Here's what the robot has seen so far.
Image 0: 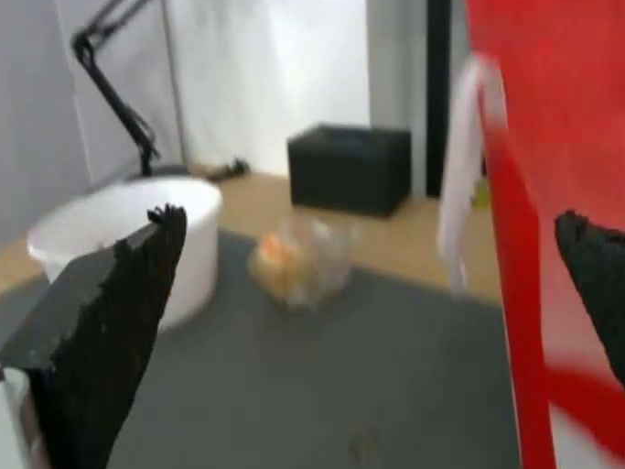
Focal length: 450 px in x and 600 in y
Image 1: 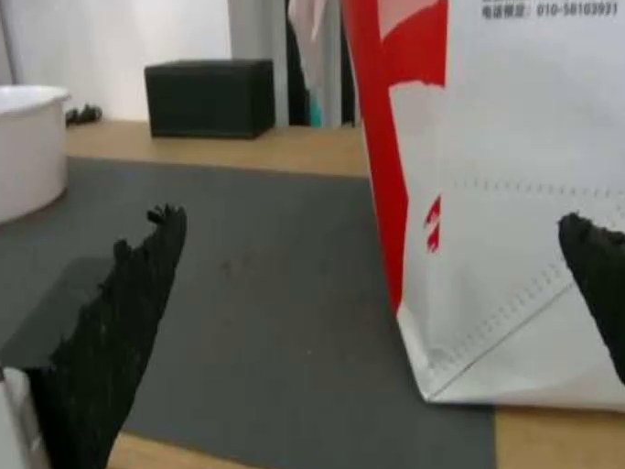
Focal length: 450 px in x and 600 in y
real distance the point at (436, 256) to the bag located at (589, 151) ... 84 millimeters
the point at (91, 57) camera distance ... 978 millimeters
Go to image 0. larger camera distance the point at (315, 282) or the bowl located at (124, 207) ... the bowl located at (124, 207)
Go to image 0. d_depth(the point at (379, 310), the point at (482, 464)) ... 189 millimeters
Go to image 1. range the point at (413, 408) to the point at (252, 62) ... 648 millimeters
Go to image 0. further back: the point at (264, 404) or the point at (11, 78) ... the point at (11, 78)
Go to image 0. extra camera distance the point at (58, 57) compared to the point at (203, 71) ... 169 millimeters
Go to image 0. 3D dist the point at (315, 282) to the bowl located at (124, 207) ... 326 millimeters
